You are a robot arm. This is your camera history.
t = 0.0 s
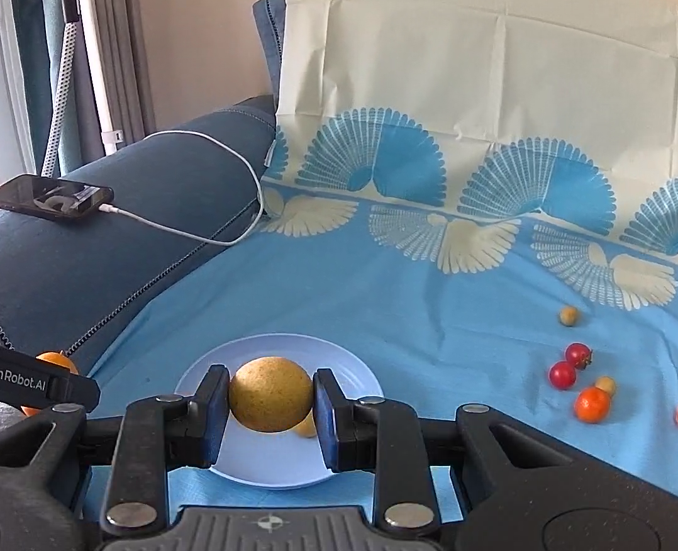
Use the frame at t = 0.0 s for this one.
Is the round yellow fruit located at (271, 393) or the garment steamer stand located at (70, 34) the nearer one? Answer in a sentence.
Out of the round yellow fruit located at (271, 393) and the garment steamer stand located at (70, 34), closest to the camera is the round yellow fruit.
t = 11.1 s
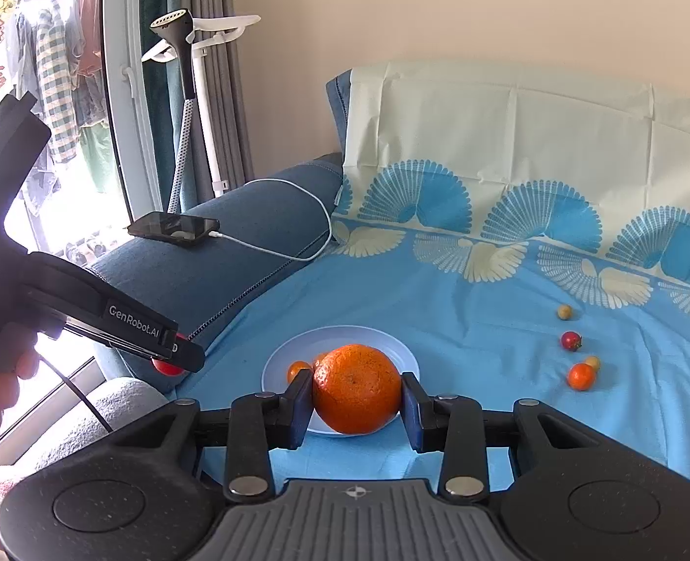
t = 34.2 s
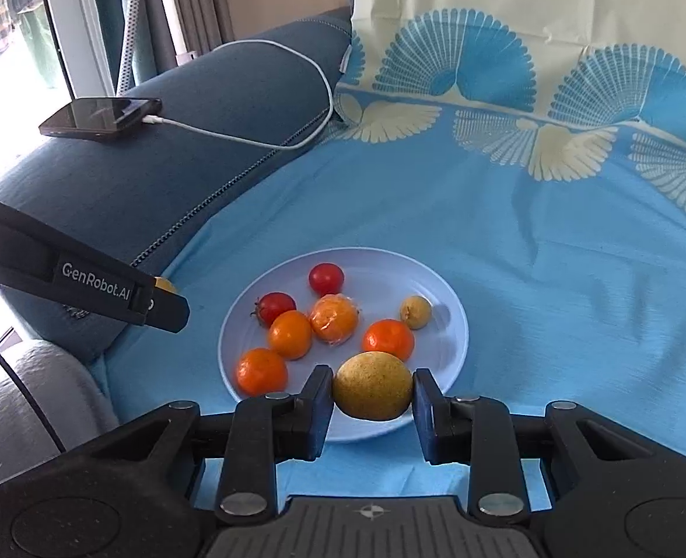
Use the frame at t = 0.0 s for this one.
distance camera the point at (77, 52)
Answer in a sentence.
Along the camera's viewing axis, the point at (77, 52) is 809 millimeters out.
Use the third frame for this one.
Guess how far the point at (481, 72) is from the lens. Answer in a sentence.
Looking through the camera, the point at (481, 72) is about 608 millimeters away.
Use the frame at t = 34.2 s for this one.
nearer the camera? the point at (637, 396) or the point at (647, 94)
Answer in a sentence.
For the point at (637, 396) versus the point at (647, 94), closer to the camera is the point at (637, 396).
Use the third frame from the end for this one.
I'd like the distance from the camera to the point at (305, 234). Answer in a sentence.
The range from the camera to the point at (305, 234) is 760 millimeters.
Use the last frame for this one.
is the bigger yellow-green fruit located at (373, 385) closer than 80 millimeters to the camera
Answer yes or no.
No.
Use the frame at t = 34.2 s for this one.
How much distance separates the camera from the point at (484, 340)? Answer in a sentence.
The point at (484, 340) appears at a camera distance of 344 millimeters.
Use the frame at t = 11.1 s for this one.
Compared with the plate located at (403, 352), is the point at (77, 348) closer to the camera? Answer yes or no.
No.
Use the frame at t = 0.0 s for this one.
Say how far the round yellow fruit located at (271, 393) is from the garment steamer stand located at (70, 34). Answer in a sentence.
The distance of the round yellow fruit located at (271, 393) from the garment steamer stand located at (70, 34) is about 932 millimeters.
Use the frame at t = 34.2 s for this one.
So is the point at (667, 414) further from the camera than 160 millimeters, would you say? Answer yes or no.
Yes.
